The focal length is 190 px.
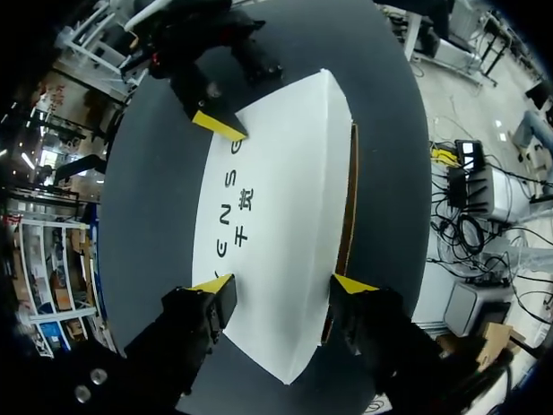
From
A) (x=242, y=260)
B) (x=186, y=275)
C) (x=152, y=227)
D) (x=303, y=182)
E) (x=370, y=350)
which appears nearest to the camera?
(x=370, y=350)

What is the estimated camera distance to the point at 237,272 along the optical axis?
0.405 feet

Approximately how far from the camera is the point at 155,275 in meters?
0.255

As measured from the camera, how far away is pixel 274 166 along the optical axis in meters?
0.111

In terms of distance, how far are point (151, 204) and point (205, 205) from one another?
18.3cm

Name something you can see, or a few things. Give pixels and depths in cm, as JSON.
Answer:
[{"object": "lid", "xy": [283, 187], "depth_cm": 10.5}]

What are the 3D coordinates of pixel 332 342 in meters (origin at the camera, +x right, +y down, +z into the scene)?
(0.060, 0.149, 0.162)

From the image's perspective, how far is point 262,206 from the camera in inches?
4.51

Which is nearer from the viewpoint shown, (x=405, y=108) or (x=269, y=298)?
(x=269, y=298)

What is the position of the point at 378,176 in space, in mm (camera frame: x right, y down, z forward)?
(103, -32, 169)

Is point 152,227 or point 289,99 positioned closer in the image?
point 289,99

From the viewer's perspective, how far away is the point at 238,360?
0.194 m

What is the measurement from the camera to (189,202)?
0.241 m

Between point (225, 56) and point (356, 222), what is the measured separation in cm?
36.7

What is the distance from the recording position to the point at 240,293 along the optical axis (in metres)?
0.118

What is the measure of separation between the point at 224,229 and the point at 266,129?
0.258 feet

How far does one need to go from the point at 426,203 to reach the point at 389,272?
3.19 inches

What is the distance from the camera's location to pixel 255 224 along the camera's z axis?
0.117 metres
